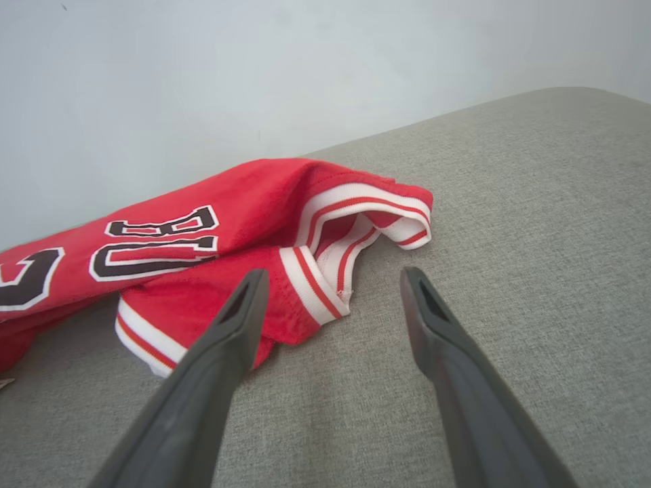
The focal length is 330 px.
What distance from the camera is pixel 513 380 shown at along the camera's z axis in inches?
5.31

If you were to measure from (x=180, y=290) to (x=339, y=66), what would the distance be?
17.31 inches

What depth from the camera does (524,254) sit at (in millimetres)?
178

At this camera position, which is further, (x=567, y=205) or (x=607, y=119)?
(x=607, y=119)

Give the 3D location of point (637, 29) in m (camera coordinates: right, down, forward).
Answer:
(0.479, -0.332, 0.457)

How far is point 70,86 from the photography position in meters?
0.490

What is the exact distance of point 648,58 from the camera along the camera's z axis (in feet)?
1.573

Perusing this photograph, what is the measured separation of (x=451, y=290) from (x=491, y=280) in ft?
0.072

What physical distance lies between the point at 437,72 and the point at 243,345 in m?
0.537

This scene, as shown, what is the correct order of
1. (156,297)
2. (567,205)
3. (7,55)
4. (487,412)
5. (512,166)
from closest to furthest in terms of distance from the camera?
(487,412) → (156,297) → (567,205) → (512,166) → (7,55)

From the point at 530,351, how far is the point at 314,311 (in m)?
0.100

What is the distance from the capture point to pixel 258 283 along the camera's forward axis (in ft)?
0.328

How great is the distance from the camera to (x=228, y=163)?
561mm

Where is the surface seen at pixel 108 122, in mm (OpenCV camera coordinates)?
(-332, -187, 520)

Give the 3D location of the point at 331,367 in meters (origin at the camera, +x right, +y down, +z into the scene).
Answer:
(0.003, 0.060, 0.162)

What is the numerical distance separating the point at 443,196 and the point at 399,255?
6.8 centimetres

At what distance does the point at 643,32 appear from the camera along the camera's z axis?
1.506ft

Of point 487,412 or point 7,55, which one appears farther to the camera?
point 7,55

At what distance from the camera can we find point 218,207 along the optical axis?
0.621 ft

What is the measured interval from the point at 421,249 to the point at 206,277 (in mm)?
123

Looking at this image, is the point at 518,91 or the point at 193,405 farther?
the point at 518,91

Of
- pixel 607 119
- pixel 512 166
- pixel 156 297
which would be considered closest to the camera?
pixel 156 297

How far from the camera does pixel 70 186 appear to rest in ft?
1.880
